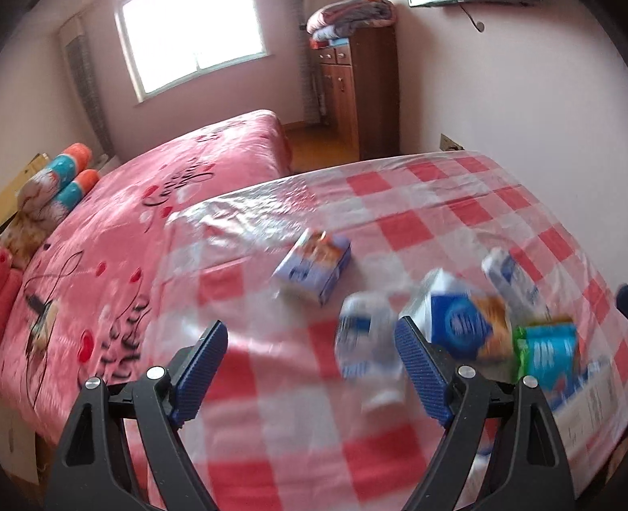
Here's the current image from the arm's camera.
Prompt: Is there a purple-blue carton in this image? Reply YES or NO.
Response: YES

Prompt: Where in the image do you see a red-and-white checked cloth, and how far from the camera (in millimeters)?
Response: (395, 231), 287 mm

Prompt: Of the surface at (178, 156) and the surface at (259, 68), which one is farther from the camera?
Response: the surface at (259, 68)

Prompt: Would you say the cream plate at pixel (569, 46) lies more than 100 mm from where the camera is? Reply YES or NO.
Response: cream plate not visible

Prompt: Compute the norm of the vector from the surface at (352, 361) to the surface at (203, 77). In millimeters, please.
Response: 2668 mm

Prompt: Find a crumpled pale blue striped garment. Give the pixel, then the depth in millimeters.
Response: can't see any crumpled pale blue striped garment

